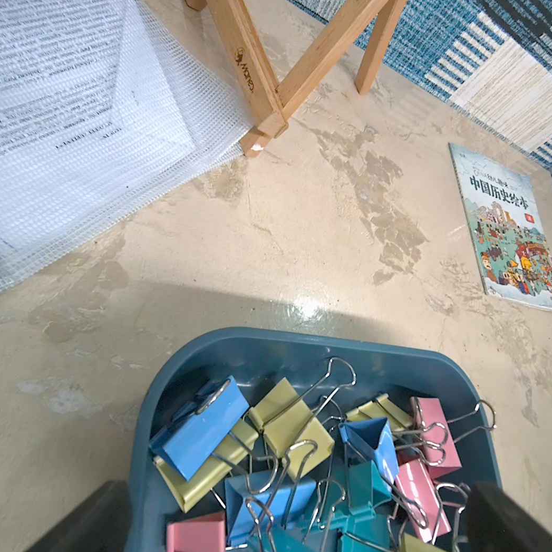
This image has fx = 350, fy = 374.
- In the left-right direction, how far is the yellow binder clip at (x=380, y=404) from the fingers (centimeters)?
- Probably 6.1cm right.
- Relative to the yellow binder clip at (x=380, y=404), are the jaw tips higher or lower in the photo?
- In the photo, the jaw tips appear lower than the yellow binder clip at (x=380, y=404).
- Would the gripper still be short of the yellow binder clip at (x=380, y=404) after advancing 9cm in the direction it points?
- yep
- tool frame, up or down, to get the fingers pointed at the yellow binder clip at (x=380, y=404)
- The gripper should go down.
